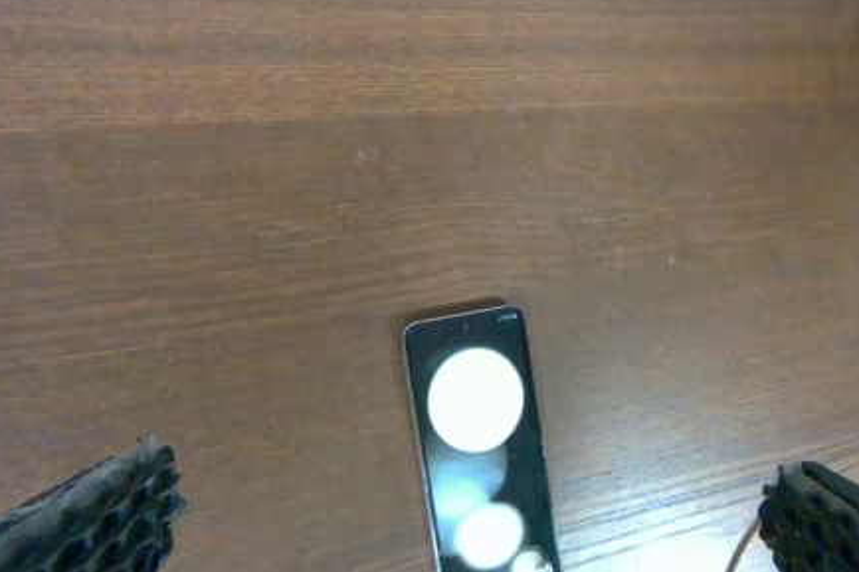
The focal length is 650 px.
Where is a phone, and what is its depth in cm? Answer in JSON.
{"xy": [474, 398], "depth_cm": 35.1}
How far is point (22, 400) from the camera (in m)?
0.280
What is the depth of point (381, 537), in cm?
33.3
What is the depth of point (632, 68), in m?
0.418
